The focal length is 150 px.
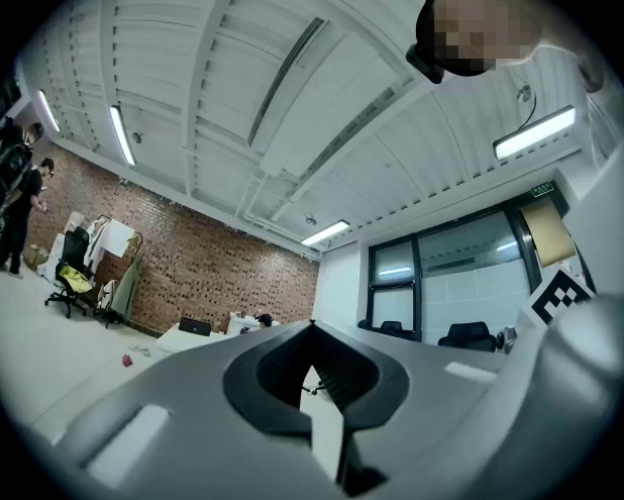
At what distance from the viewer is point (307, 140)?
1.33 metres

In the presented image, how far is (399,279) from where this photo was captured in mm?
2487

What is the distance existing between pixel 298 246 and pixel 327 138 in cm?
267.7

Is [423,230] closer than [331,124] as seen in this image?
No

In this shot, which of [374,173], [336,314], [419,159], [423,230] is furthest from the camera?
[336,314]

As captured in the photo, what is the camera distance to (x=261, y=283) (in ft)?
9.96

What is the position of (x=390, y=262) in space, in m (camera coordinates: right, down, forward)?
(1.518, 0.237, 2.778)

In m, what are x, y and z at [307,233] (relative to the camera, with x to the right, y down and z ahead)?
(-0.108, -0.389, 3.625)

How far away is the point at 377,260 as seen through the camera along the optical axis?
9.945ft

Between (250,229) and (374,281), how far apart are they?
275.2 centimetres

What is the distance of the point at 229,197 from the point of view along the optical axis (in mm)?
2788

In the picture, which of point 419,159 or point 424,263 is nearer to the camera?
point 419,159

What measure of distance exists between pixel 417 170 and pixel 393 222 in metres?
1.02

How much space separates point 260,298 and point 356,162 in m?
2.93

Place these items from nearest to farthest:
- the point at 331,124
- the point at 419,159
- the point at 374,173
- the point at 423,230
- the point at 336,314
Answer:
the point at 331,124 → the point at 419,159 → the point at 374,173 → the point at 423,230 → the point at 336,314

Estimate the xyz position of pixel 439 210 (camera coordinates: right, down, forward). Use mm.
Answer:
(1906, -583, 1857)

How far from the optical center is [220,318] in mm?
2414

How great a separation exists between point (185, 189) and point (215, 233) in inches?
47.91

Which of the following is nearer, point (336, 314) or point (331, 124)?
point (331, 124)

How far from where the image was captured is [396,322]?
2082mm

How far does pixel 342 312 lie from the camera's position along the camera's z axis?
279.3 cm

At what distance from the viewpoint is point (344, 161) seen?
1.79m

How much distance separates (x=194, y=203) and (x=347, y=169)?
2.96m
